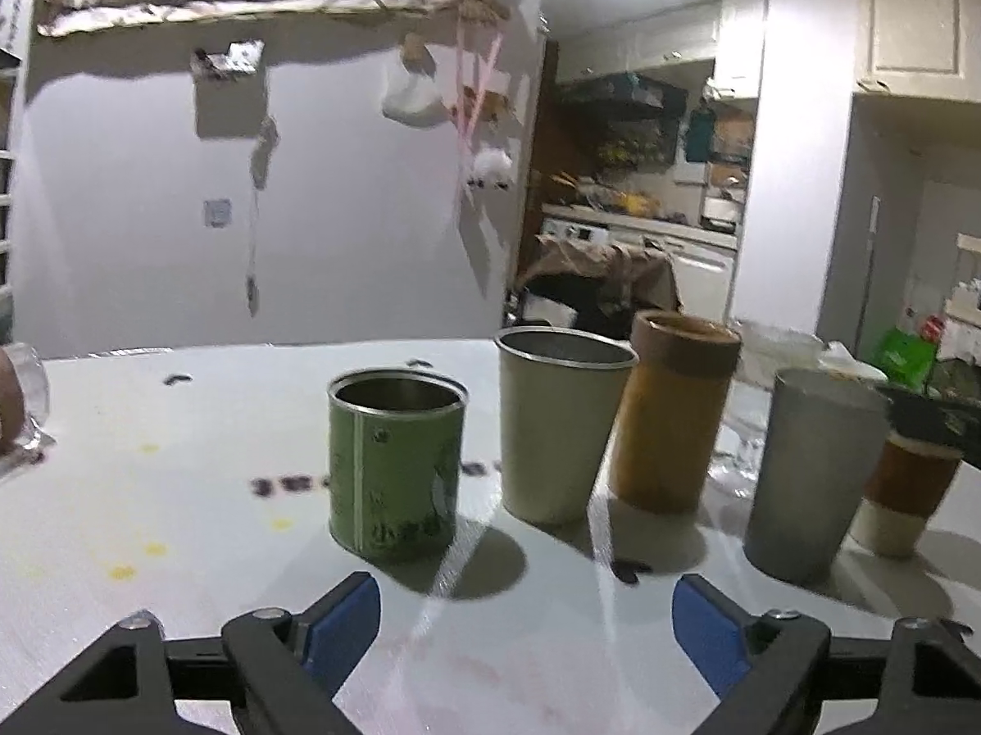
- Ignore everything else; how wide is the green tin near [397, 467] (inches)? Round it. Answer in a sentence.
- To grasp the green tin near [397, 467], the gripper must open about 3 in.
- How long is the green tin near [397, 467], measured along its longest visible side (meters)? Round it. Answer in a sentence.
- The longest visible dimension of the green tin near [397, 467] is 0.11 m.
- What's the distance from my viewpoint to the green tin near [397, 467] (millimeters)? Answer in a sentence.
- The range from the camera to the green tin near [397, 467] is 301 mm.
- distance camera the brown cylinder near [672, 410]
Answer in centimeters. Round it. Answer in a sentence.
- Along the camera's viewing axis, the brown cylinder near [672, 410] is 38 cm out.
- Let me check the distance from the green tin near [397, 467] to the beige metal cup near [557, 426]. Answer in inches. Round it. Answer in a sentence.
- The real-world distance between the green tin near [397, 467] and the beige metal cup near [557, 426] is approximately 4 in.
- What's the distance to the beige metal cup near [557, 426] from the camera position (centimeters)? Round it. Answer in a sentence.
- The camera is separated from the beige metal cup near [557, 426] by 35 cm.
